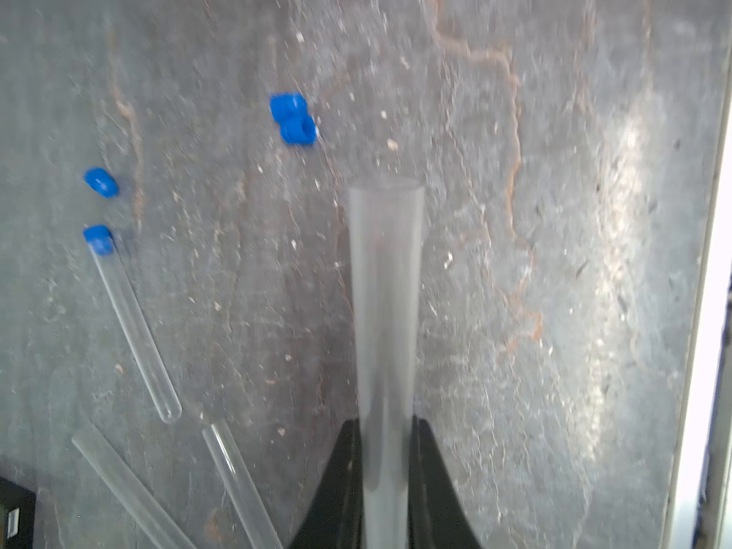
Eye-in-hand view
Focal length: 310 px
Prompt: Find the distance between the stopper at (98,238) and the camera. Report lengths in centimeters. Number only.
Response: 26.2

Prompt: distance from the desk at (557,238) to the stopper at (98,238)? Report lengths in centimeters. Number only.
Response: 33.4

Prompt: depth from camera for point (200,312)
Report lengths in centimeters. Number only.
Response: 23.7

Prompt: Where along the depth axis is point (670,141), counting from the camera? Report lengths in centimeters. Number only.
Response: 13.7

Prompt: At what distance from the camera does the desk at (557,238) appear? Report lengths in centimeters. Number only.
Response: 15.4

